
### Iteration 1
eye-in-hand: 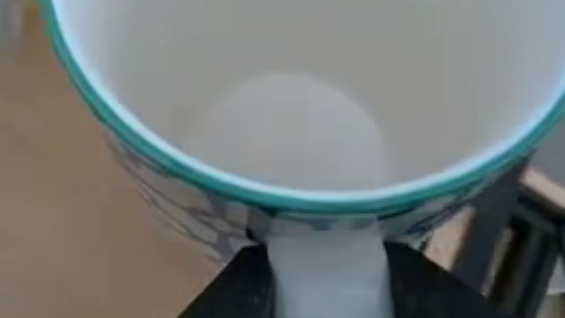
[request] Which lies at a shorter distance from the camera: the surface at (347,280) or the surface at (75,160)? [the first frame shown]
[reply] The surface at (347,280).

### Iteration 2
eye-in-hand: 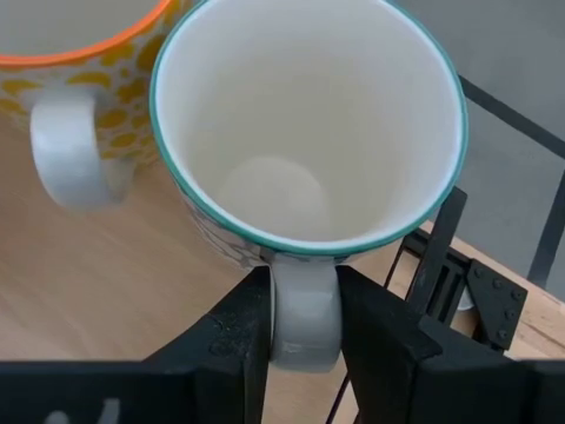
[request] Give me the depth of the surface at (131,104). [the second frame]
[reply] 11.8 centimetres.
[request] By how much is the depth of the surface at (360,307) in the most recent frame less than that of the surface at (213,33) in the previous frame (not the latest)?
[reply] 6.6 centimetres.

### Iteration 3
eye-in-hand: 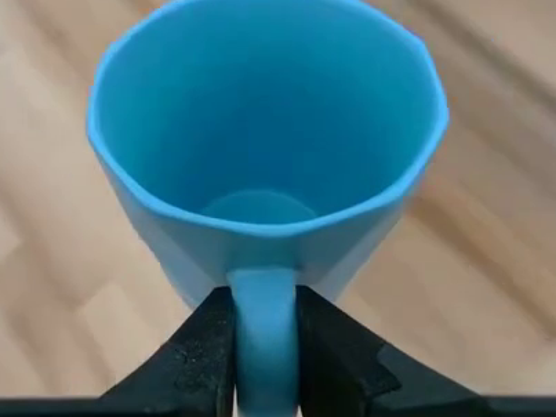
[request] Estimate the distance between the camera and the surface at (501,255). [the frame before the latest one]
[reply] 131.2 centimetres.
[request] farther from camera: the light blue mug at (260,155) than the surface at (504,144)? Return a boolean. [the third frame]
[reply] False
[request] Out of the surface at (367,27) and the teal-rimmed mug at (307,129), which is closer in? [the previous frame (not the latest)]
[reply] The surface at (367,27).
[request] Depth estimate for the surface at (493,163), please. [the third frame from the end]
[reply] 9.5 centimetres.
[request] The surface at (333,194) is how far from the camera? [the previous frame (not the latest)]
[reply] 15.4 centimetres.
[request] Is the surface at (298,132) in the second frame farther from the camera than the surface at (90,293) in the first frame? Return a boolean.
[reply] False
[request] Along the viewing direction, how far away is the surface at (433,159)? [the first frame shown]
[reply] 14.2 centimetres.
